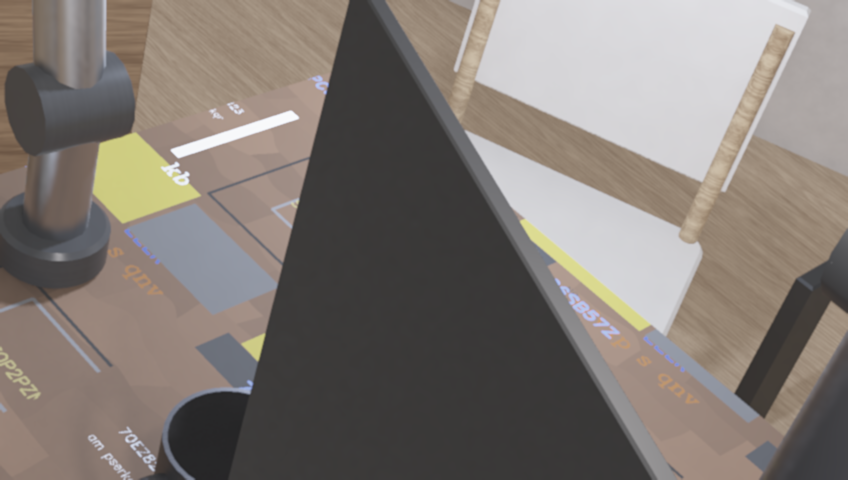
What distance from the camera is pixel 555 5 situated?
6.772 feet

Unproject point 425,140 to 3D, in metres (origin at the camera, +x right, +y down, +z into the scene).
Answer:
(0.001, -0.037, 0.563)

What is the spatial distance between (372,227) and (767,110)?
2.798 metres

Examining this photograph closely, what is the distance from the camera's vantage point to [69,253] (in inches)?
43.42

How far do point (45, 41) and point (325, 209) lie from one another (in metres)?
0.431

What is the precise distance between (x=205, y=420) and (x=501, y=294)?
486mm

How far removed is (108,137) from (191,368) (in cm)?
17.5

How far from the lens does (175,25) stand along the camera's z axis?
10.172 ft

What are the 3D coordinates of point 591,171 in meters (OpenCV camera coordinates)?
(0.338, -0.138, 3.071)

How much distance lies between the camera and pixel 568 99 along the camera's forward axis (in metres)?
2.133

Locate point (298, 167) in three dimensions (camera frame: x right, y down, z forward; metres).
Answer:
(-0.108, -0.062, 1.305)

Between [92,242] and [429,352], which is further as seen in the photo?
[92,242]

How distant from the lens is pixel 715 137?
207.5cm

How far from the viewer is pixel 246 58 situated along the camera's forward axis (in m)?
3.073

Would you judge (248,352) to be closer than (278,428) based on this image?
No

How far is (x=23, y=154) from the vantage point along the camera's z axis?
1.994 meters

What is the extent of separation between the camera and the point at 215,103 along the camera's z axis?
115.38 inches

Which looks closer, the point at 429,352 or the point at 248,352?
the point at 429,352

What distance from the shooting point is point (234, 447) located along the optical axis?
3.236 feet

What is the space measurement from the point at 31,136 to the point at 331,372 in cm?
46.0

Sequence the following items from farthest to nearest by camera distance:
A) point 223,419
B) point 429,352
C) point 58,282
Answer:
1. point 58,282
2. point 223,419
3. point 429,352

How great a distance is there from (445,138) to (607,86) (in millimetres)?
1579

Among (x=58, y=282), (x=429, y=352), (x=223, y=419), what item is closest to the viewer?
(x=429, y=352)
